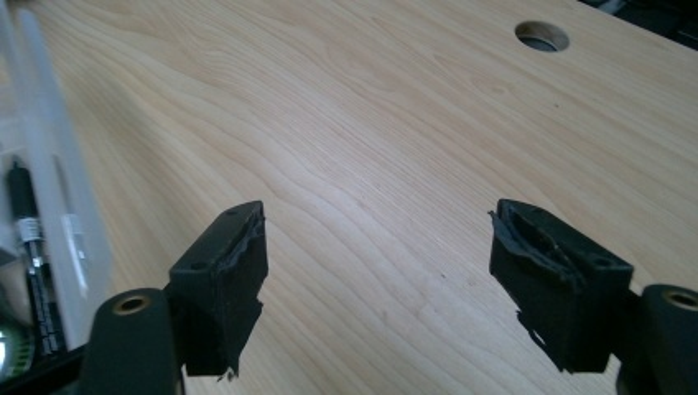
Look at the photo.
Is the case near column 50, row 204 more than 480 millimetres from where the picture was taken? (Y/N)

N

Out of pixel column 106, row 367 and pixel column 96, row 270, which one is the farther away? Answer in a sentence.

Seen from the camera, of pixel column 106, row 367 and pixel column 96, row 270 the further one is pixel column 96, row 270.

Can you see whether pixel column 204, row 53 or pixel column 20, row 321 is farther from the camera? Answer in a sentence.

Seen from the camera, of pixel column 204, row 53 and pixel column 20, row 321 the further one is pixel column 204, row 53.

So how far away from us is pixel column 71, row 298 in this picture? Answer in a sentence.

The z-distance from the camera to pixel column 71, row 298 is 184 millimetres.

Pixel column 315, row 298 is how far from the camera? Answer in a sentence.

The depth at pixel column 315, row 298 is 189 millimetres.

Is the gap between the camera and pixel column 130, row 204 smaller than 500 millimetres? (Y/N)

Y

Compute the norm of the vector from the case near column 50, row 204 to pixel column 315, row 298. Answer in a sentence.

A straight line from the case near column 50, row 204 to pixel column 315, row 298 would be 171 millimetres long.

